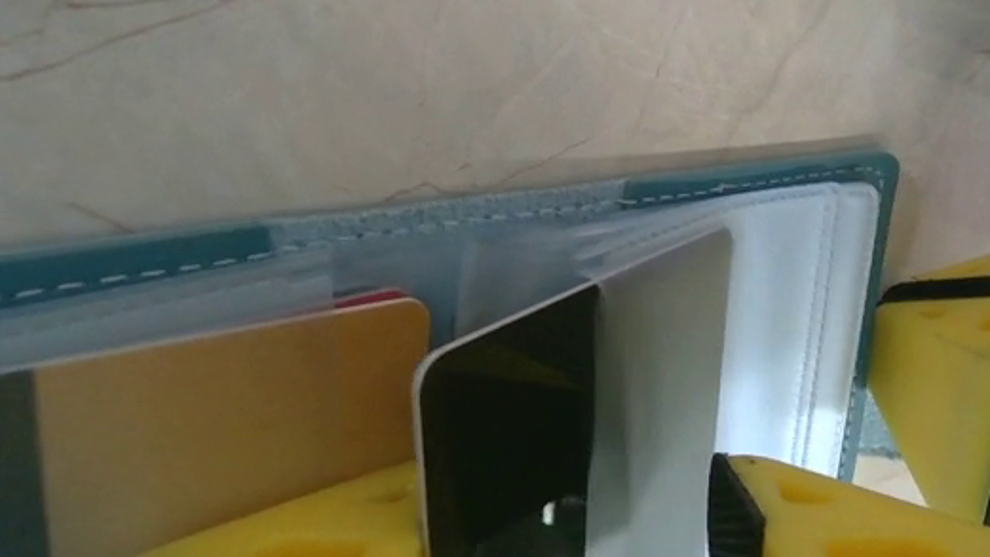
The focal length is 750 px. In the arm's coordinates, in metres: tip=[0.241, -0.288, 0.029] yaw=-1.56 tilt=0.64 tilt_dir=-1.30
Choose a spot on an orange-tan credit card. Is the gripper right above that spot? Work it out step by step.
Orange-tan credit card: at (219, 419)
Spot straight below the gripper: (591, 491)
Offset right in the picture: about -0.039 m
Offset up in the picture: about 0.020 m
Picture right, in the arm's axes = (cos(yaw), sin(yaw)) = (cos(-1.56), sin(-1.56)) = (0.011, -1.000)
Picture up, in the arm's axes = (-sin(yaw), cos(yaw)) = (1.000, 0.011)
Move = offset right * picture right + offset up * picture up = -0.039 * (0.011, -1.000) + 0.020 * (1.000, 0.011) = (0.020, 0.039) m
Target = tip + move = (0.241, -0.288) + (0.020, 0.039) = (0.261, -0.249) m
Length of the move = sqrt(0.020^2 + 0.039^2) = 0.044 m
Lined up (within 0.02 m)? 0.044 >= 0.02, so no
